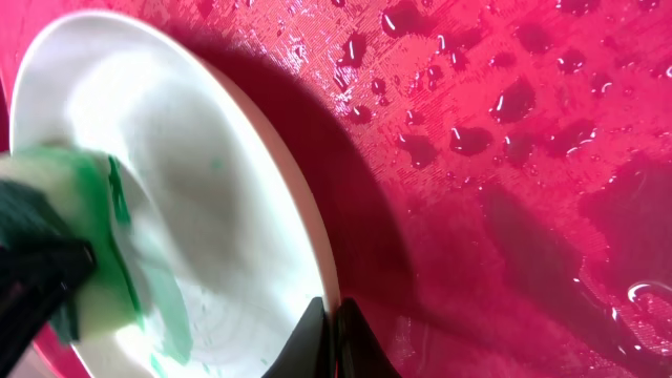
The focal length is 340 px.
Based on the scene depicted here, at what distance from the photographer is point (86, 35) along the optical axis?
0.373ft

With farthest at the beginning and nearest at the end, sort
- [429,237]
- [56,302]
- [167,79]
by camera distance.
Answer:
[56,302] > [167,79] > [429,237]

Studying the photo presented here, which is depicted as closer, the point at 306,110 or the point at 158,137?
the point at 306,110

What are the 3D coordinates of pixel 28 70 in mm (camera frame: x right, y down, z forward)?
(-117, -45, 130)

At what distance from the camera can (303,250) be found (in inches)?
4.08

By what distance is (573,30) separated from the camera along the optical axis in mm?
65

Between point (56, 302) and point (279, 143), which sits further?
point (56, 302)

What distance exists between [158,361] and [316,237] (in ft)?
0.42

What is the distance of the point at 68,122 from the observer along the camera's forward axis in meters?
0.14

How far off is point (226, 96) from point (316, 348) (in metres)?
0.07

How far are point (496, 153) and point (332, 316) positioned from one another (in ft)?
0.18

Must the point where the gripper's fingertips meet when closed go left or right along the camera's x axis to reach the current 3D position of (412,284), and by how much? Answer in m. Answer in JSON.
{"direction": "right", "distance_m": 0.022}

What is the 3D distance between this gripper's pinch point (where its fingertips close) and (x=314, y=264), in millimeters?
15

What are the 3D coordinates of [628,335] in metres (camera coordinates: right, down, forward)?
(0.063, 0.031, 0.072)

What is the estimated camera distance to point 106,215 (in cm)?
15.3

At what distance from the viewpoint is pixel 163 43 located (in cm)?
10.9

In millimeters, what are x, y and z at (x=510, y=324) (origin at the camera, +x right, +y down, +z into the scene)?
(44, 34, 84)

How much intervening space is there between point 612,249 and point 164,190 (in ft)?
0.45

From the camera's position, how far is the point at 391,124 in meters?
0.09

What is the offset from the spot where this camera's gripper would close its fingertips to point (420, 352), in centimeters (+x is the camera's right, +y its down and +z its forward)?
(2.6, 1.3, 0.4)

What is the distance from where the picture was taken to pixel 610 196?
6.8cm

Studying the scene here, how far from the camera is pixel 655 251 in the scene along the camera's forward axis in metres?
0.07

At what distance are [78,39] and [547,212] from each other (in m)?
0.15

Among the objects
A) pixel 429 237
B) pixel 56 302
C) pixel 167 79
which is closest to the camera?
pixel 429 237

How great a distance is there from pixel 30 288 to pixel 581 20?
0.651 feet

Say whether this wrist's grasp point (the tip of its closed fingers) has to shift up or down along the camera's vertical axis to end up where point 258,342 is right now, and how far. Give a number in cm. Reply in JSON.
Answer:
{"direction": "down", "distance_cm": 2.2}
